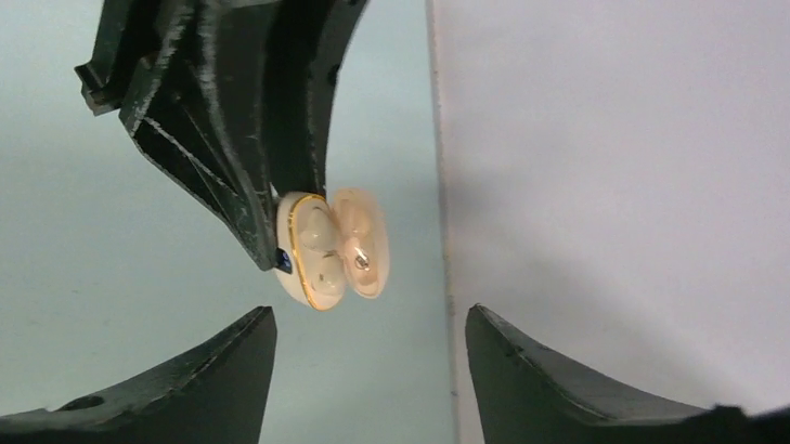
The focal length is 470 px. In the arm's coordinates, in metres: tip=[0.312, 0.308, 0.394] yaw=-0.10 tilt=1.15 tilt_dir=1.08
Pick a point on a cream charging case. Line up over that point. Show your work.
Cream charging case: at (332, 237)
Where the gripper would land: (111, 317)
Offset right in the picture ~ 0.016 m
Offset up in the picture ~ 0.034 m
Picture right, in the arm's axes = (cos(yaw), sin(yaw)) = (cos(-0.10), sin(-0.10)) = (0.995, -0.100)
Picture up, in the arm's axes = (-sin(yaw), cos(yaw)) = (0.100, 0.995)
Move = offset right * picture right + offset up * picture up = 0.016 * (0.995, -0.100) + 0.034 * (0.100, 0.995) = (0.019, 0.032) m
New position = tip + move = (0.312, 0.308) + (0.019, 0.032) = (0.331, 0.340) m
Distance to move = sqrt(0.019**2 + 0.032**2) = 0.037 m
Lined up to begin with (within 0.02 m)? 0.037 >= 0.02, so no
